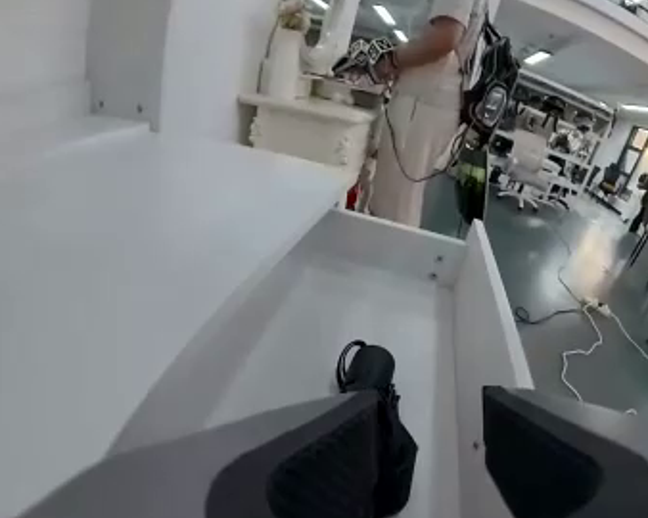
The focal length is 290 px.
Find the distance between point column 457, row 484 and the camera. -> 0.184 meters.
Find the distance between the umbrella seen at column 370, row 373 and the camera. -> 0.248 meters.
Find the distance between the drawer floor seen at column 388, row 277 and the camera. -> 0.418 meters.
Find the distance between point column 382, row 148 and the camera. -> 1.151 meters.
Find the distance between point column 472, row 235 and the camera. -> 0.367 meters.
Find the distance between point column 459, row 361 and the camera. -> 0.278 meters.
